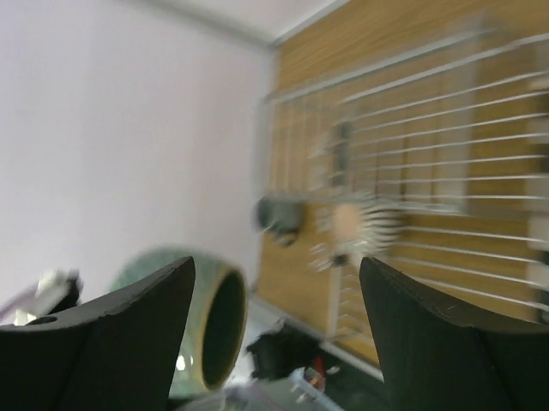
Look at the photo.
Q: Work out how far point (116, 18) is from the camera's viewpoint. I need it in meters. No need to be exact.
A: I'd estimate 0.75 m.
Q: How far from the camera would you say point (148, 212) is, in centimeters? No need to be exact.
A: 83 cm.
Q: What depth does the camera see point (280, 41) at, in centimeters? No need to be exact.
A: The depth is 90 cm.
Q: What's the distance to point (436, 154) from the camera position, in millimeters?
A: Roughly 503 mm from the viewpoint.
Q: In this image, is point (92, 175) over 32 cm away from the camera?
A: Yes
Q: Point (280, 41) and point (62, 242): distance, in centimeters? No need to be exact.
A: About 74 cm, straight-line.
